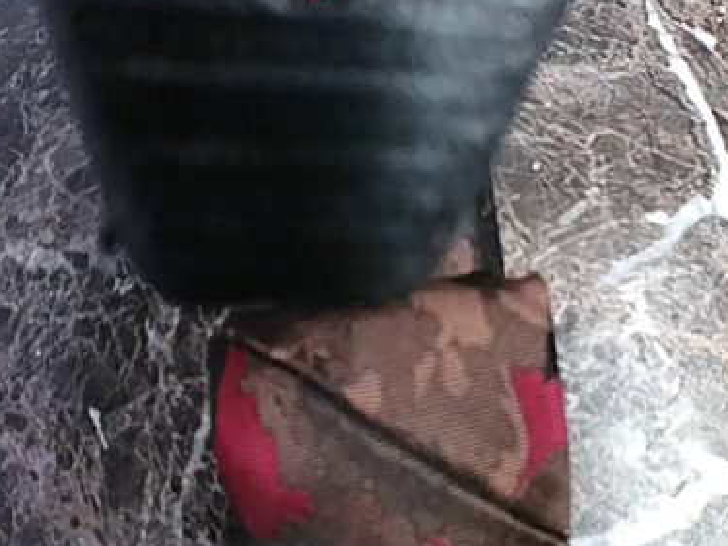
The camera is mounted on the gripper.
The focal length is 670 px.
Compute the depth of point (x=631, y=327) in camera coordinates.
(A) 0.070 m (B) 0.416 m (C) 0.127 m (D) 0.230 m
(C)
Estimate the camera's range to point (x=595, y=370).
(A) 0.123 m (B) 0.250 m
(A)
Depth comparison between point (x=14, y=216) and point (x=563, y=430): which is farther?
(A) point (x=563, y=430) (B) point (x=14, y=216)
(B)
